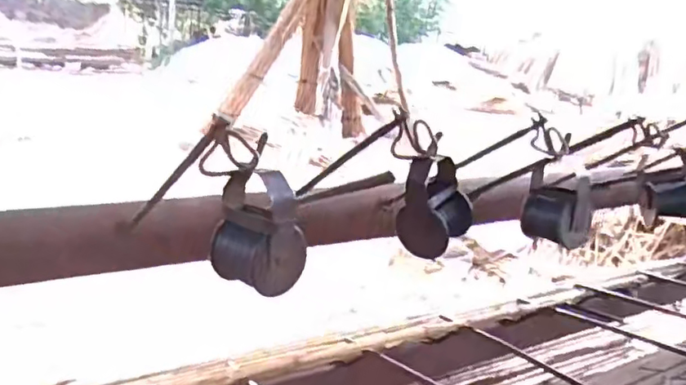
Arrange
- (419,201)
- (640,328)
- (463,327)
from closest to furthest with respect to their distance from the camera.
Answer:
(419,201), (463,327), (640,328)

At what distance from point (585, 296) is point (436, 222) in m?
0.66

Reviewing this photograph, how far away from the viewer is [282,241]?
0.36 meters

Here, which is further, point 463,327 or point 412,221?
point 463,327

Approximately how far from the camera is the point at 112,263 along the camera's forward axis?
624mm

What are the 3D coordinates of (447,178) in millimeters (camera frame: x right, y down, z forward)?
(83, -11, 457)

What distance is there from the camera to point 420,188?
0.43m

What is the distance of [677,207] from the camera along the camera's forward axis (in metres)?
0.58

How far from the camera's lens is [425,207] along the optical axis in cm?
43.0

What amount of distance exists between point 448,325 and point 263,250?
0.49 meters

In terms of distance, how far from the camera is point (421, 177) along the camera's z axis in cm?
42.6

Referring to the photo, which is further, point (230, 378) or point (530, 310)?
point (530, 310)

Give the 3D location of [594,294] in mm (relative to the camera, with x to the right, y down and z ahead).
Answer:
(423, 172, 969)

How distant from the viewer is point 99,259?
0.61 meters

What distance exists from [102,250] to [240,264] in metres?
0.32

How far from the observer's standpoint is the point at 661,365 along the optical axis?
0.98 meters

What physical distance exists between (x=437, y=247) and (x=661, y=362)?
2.500 ft

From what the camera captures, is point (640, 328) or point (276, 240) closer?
point (276, 240)

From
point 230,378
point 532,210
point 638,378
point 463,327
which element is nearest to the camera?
point 532,210

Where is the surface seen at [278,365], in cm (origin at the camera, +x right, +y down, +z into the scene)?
(-7.2, 19.5, 64.9)

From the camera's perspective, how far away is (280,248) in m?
0.36

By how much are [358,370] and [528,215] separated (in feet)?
1.44

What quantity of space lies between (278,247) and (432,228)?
13.3 cm
